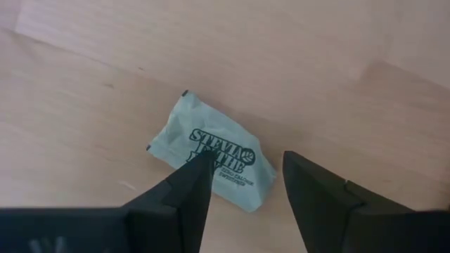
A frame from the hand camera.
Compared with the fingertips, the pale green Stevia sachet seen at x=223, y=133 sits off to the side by 1 cm to the left.
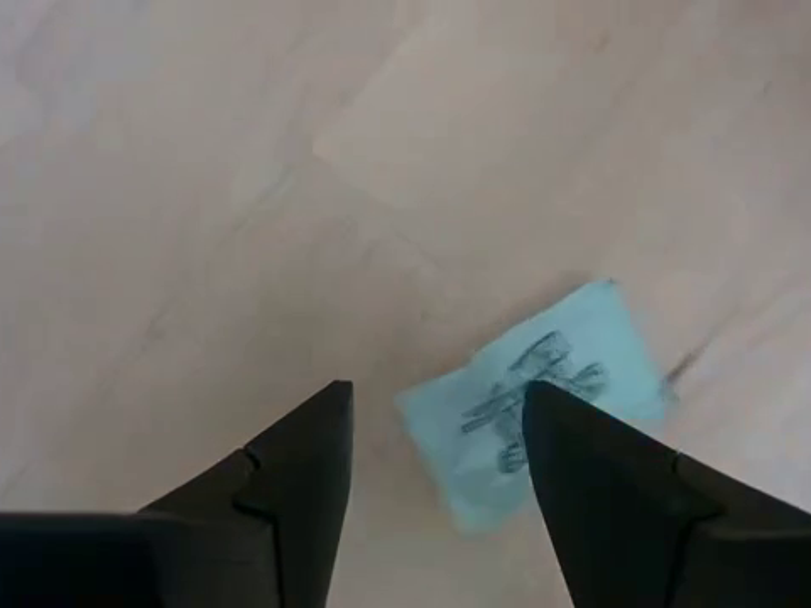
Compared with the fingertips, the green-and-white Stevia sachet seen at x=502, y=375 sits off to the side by 2 cm to the right.
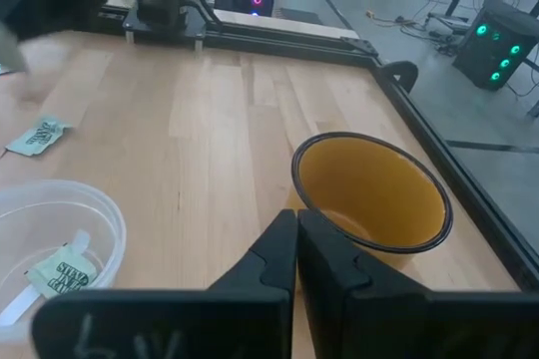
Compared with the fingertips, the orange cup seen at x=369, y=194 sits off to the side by 8 cm to the right.
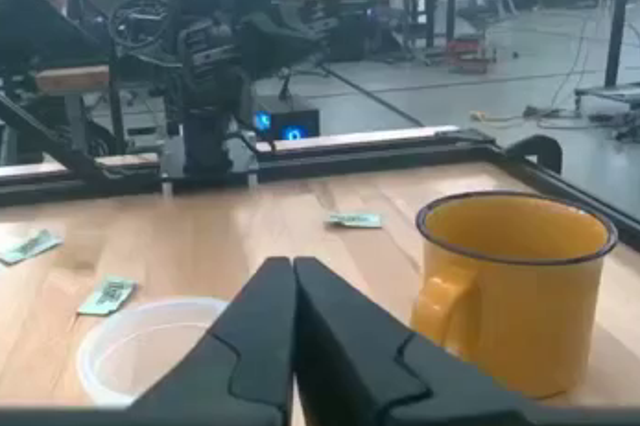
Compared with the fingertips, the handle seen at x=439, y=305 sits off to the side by 10 cm to the right.
